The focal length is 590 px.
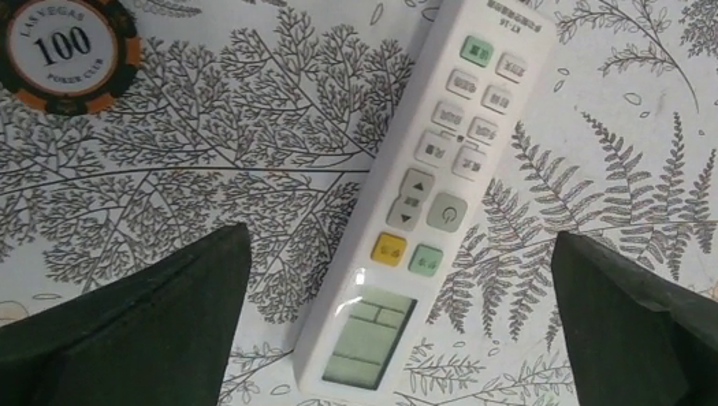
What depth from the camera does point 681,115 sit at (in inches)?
8.91

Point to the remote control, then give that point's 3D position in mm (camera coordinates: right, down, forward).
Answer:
[428, 181], at (23, -7, 192)

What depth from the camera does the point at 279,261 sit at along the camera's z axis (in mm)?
209

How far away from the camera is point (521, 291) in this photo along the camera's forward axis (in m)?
0.236

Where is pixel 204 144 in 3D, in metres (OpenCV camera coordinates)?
(-0.048, -0.019, 0.190)

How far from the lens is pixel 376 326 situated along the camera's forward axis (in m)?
0.207

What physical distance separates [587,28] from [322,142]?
10.5 cm

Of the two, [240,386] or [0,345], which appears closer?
[0,345]

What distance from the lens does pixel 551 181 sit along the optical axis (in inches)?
8.75

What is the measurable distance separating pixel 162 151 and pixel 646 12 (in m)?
0.179

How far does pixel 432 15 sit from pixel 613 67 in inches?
2.96

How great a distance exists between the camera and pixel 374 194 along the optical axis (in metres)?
0.195

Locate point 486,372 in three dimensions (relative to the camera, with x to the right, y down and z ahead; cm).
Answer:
(5.4, 7.1, 24.5)

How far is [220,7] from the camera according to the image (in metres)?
0.178

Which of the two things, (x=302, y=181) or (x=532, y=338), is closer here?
(x=302, y=181)

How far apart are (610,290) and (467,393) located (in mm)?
141

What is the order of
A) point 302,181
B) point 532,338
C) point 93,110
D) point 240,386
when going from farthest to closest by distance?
point 532,338, point 240,386, point 302,181, point 93,110

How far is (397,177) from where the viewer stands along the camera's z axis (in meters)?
0.191
